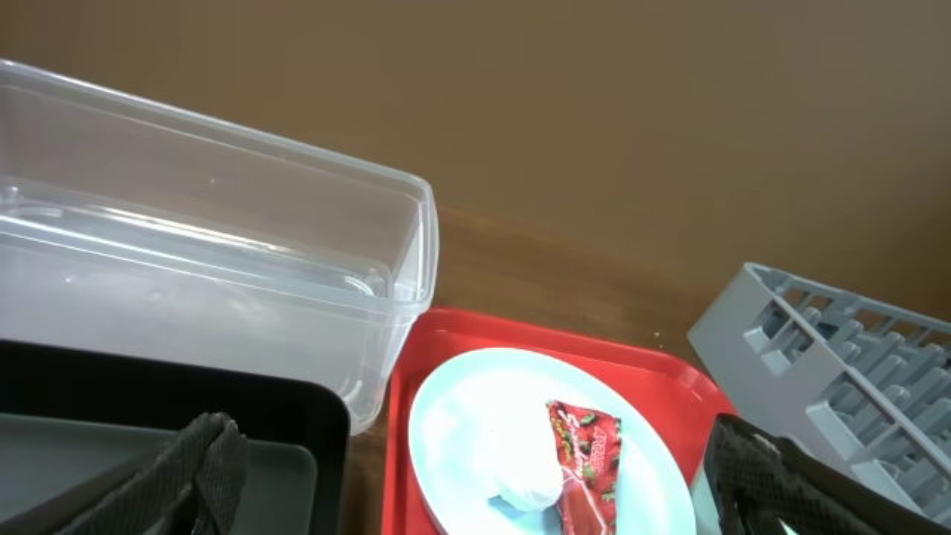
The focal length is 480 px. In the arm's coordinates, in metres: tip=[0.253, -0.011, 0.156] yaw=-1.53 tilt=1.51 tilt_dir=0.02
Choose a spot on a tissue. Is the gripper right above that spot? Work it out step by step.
Tissue: pixel (523, 479)
Where the gripper would land: below the image
Offset right in the image ≈ 0.084 m
Offset up in the image ≈ 0.123 m
Image right, in the arm's axes = (cos(yaw), sin(yaw)) = (cos(-1.53), sin(-1.53)) = (0.041, -0.999)
Image up, in the arm's axes = (-sin(yaw), cos(yaw)) = (0.999, 0.041)
Move = offset right × image right + offset up × image up = 0.084 × (0.041, -0.999) + 0.123 × (0.999, 0.041) = (0.126, -0.079) m
Goal = tip + move = (0.253, -0.011) + (0.126, -0.079) = (0.379, -0.090) m
Distance to move = √(0.126² + (-0.079)²) = 0.149 m
Lined up (within 0.02 m)? 0.149 ≥ 0.02, so no
